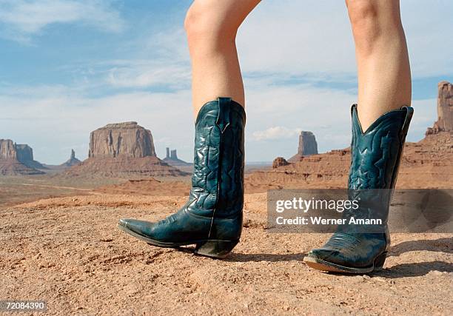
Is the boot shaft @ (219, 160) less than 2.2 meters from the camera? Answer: yes
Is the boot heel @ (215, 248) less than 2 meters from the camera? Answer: yes
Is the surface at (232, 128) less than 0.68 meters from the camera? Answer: no
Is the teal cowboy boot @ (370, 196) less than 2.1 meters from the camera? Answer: yes
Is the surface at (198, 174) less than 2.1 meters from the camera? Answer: yes
